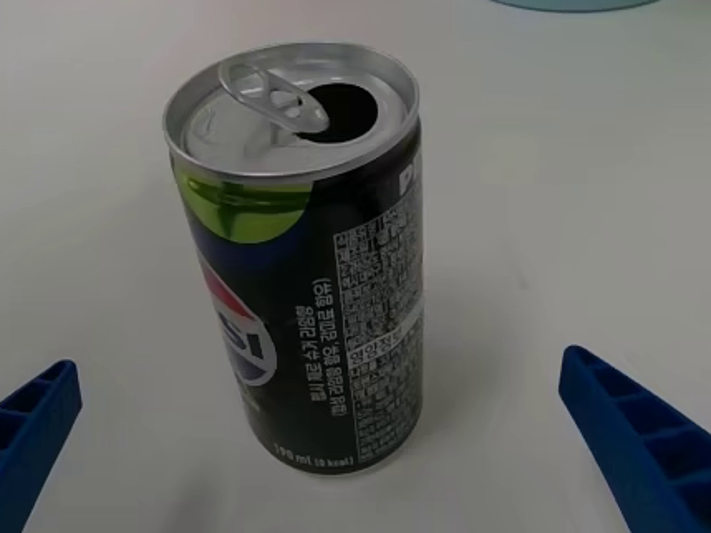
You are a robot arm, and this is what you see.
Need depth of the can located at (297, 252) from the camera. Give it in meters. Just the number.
0.124

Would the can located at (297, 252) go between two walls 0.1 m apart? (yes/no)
yes

